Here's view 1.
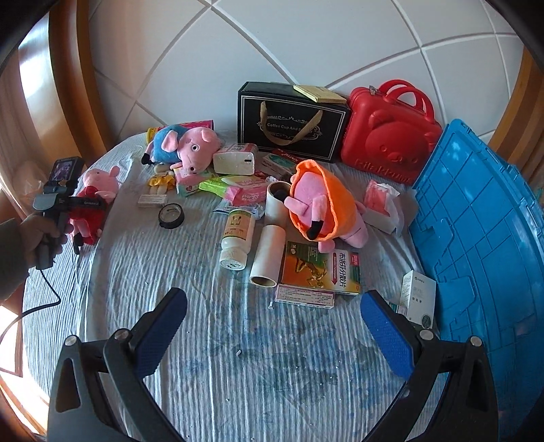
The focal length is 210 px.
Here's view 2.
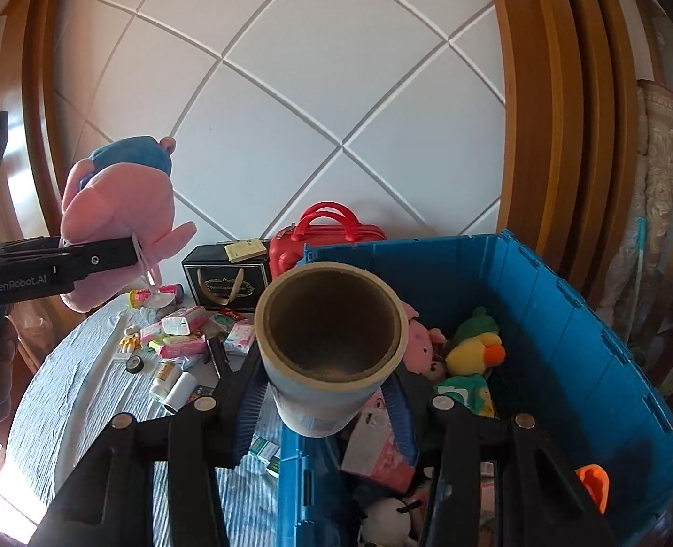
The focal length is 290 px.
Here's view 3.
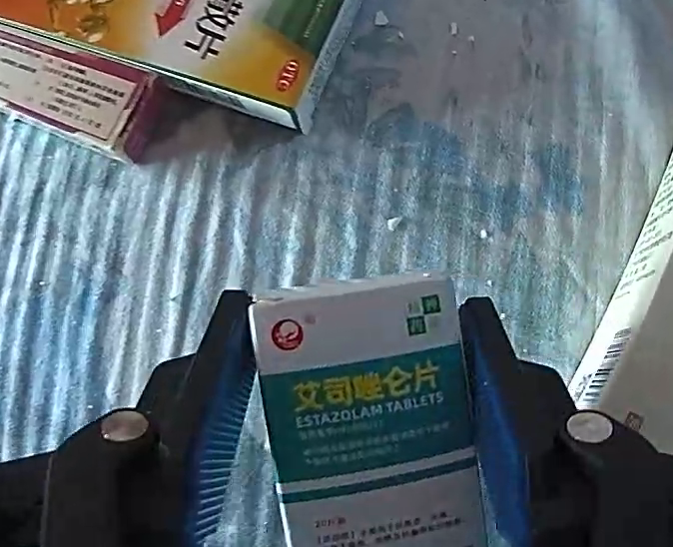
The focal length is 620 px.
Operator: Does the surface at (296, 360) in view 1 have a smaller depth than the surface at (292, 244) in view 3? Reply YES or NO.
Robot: NO
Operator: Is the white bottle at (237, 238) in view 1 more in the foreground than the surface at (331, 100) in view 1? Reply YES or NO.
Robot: YES
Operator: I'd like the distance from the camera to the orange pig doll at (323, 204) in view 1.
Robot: 288 mm
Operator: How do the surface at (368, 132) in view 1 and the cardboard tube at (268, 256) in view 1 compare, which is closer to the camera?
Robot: the cardboard tube at (268, 256) in view 1
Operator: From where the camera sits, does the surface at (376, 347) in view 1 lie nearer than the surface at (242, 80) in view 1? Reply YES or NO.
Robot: YES
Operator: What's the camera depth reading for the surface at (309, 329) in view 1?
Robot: 313 mm
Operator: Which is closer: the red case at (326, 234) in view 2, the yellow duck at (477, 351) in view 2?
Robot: the yellow duck
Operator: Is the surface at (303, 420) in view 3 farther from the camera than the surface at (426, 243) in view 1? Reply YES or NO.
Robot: NO
